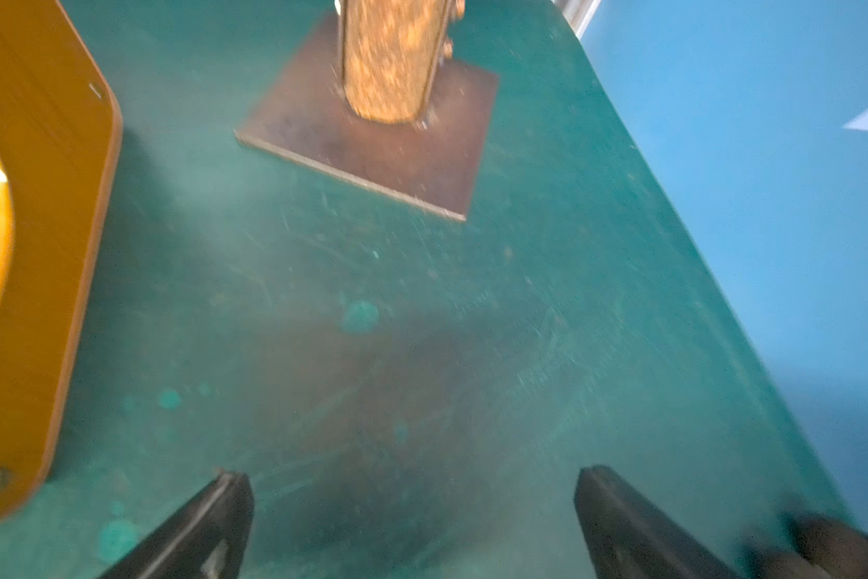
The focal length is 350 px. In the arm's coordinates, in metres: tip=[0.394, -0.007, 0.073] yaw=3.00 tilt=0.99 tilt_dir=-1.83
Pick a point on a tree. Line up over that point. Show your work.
Tree: pixel (389, 59)
Where the gripper would land: (383, 506)
Offset right in the image ~ -0.011 m
Offset up in the image ~ 0.220 m
Image right, in the arm's axes = (cos(yaw), sin(yaw)) = (cos(3.00), sin(3.00)) = (-0.990, 0.141)
Image up, in the arm's axes = (-sin(yaw), cos(yaw)) = (-0.141, -0.990)
Move = offset right * image right + offset up * image up = -0.011 * (-0.990, 0.141) + 0.220 * (-0.141, -0.990) = (-0.020, -0.219) m
Target = tip + move = (0.394, -0.007) + (-0.020, -0.219) = (0.374, -0.226) m
Distance to move = sqrt((-0.020)**2 + (-0.219)**2) = 0.220 m
Lined up before the move (within 0.02 m)? 0.220 >= 0.02, so no
